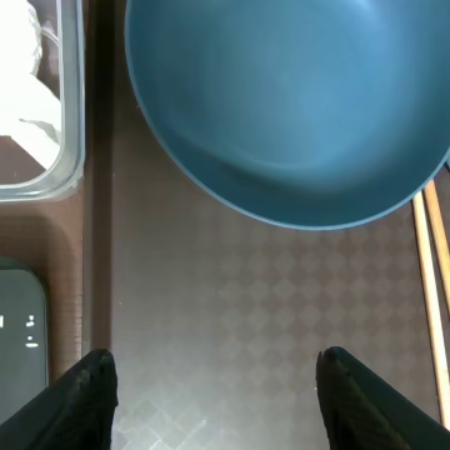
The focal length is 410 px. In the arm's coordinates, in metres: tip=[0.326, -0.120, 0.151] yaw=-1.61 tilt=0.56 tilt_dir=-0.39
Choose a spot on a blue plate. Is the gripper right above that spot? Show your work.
Blue plate: pixel (303, 93)
Where the gripper would land: (162, 297)
Offset right in the picture: about 0.091 m
Offset up in the picture: about 0.134 m
Picture right, in the arm's axes = (cos(yaw), sin(yaw)) = (cos(-1.61), sin(-1.61)) = (-0.039, -0.999)
Picture up, in the arm's axes = (-sin(yaw), cos(yaw)) = (0.999, -0.039)
Move = offset right * picture right + offset up * picture up = 0.091 * (-0.039, -0.999) + 0.134 * (0.999, -0.039) = (0.130, -0.096) m
New position = tip + move = (0.326, -0.120) + (0.130, -0.096) = (0.456, -0.216) m
Distance to move = sqrt(0.130^2 + (-0.096)^2) = 0.162 m
Lined up (within 0.02 m)? 0.162 >= 0.02, so no
